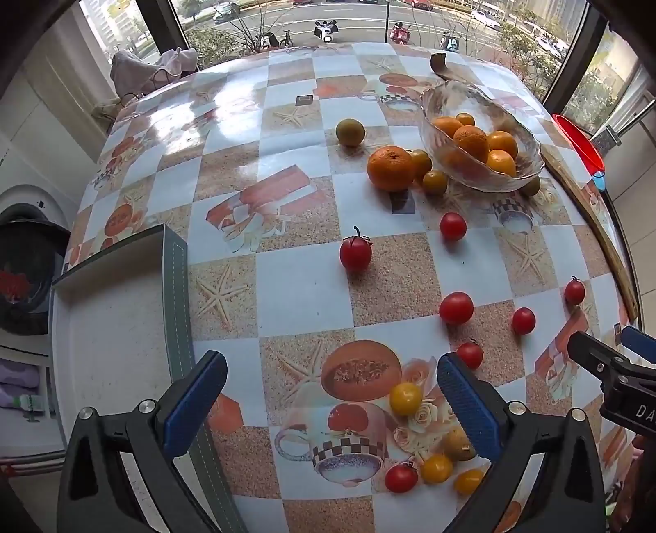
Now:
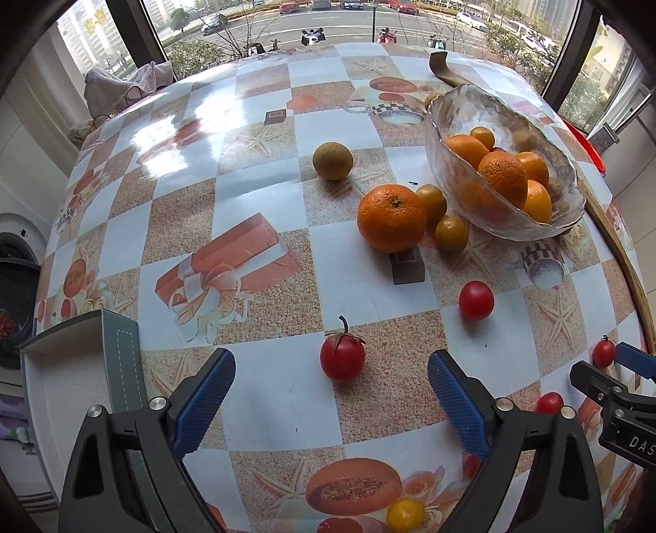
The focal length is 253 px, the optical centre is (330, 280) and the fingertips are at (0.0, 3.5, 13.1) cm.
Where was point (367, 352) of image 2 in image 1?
[373, 256]
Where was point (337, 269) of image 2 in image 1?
[352, 202]
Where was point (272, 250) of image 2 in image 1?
[305, 188]
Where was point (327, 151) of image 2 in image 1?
[346, 124]
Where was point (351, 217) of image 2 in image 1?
[363, 170]
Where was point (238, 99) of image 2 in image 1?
[271, 85]
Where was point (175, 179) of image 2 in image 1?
[223, 141]
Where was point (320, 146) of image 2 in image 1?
[341, 121]
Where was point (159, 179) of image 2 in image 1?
[207, 141]
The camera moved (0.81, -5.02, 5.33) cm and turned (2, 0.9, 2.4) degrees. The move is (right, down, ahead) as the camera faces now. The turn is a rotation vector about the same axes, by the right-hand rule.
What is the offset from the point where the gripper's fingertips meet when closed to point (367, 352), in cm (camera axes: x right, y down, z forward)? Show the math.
Same point in image 1: (373, 256)
Lens distortion: small
Corrected for the turn = (373, 256) rotated by (-2, -0.9, -2.4) degrees = (368, 263)
Shift in y = 263 − 352 = -89 px
Pixels from centre = 263 − 280 = -17 px
Depth = (focal length × move down − pixels from centre × move ahead) / shift = (253 × (-5.02) − (-17) × 5.33) / (-89) = (-1270.06 − (-90.61)) / (-89) = -1179.45 / (-89) = 13.3 cm
Right of the camera = (x − centre x) × depth / focal length = (367 − 330) × 13.3 / 253 = 1.9 cm
Down from the camera = (y − centre y) × depth / focal length = (352 − 280) × 13.3 / 253 = 3.8 cm
From the fingertips = (right, down, depth) − fingertips = (1.9, 3.8, 13.3) − (0.0, 3.5, 13.1) = (1.9, 0.3, 0.2) cm
Between the fingers? maybe
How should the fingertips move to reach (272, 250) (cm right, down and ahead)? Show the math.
Same point in image 1: (305, 188)
Lens distortion: too large to triangulate
Depth ≈ 15.1 cm
Right of the camera = (x − centre x) × depth / focal length = (272 − 330) × 15.1 / 253 = -3.5 cm
Down from the camera = (y − centre y) × depth / focal length = (250 − 280) × 15.1 / 253 = -1.8 cm
From the fingertips = (right, down, depth) − fingertips = (-3.5, -1.8, 15.1) − (0.0, 3.5, 13.1) = (-3.5, -5.3, 2.0) cm
Between the fingers? no
